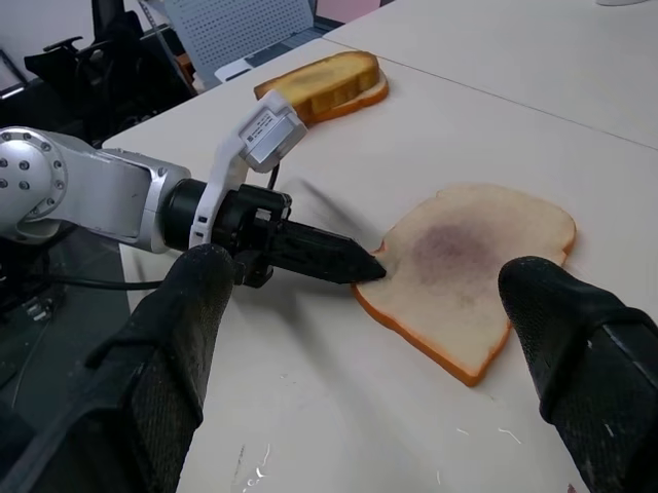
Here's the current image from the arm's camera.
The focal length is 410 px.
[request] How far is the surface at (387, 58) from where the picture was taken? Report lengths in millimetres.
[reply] Roughly 535mm.
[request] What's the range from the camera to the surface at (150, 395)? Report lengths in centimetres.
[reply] Roughly 6cm.
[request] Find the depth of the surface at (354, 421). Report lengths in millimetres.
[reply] Roughly 213mm.
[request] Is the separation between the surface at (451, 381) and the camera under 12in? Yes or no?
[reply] Yes.
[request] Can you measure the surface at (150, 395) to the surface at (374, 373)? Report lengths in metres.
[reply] Roughly 0.18m.
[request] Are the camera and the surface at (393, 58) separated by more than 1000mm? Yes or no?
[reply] No.
